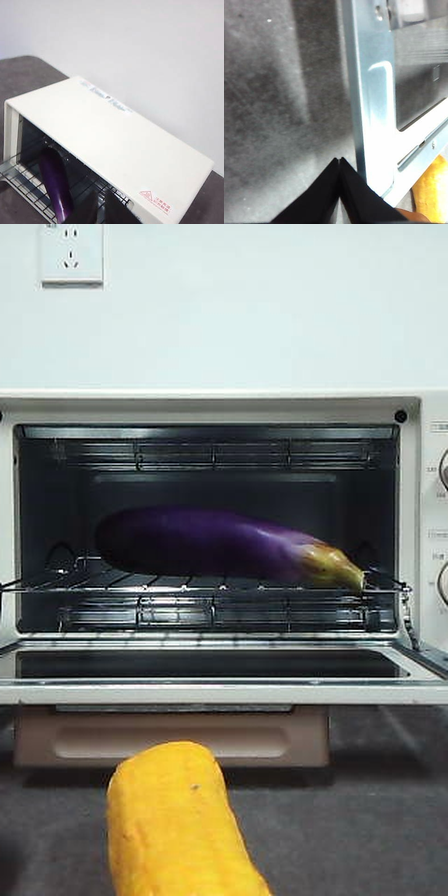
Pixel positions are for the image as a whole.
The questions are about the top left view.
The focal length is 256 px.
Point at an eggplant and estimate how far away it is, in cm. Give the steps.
Location: (56, 184)
Endpoints: (45, 188), (68, 182)
Size in the image = √((68 − 45)² + (188 − 182)²) = 24 px
Physical size ≈ 4.2 cm
Depth = focal length × physical size ÷ size in the image = 256 × 4.2 ÷ 24 = 44.8 cm
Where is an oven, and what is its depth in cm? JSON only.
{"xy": [112, 139], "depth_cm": 46.3}
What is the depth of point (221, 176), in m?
0.792
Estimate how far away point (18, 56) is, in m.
1.026
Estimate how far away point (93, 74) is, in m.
0.913
